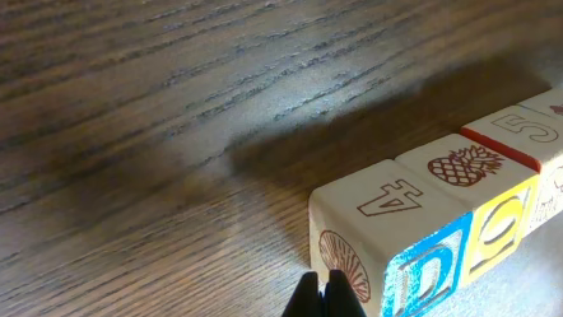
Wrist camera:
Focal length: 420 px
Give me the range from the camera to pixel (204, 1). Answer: about 7.5 centimeters
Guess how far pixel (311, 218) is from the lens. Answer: about 11.3 centimeters
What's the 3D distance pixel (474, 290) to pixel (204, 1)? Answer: about 19.4 centimeters
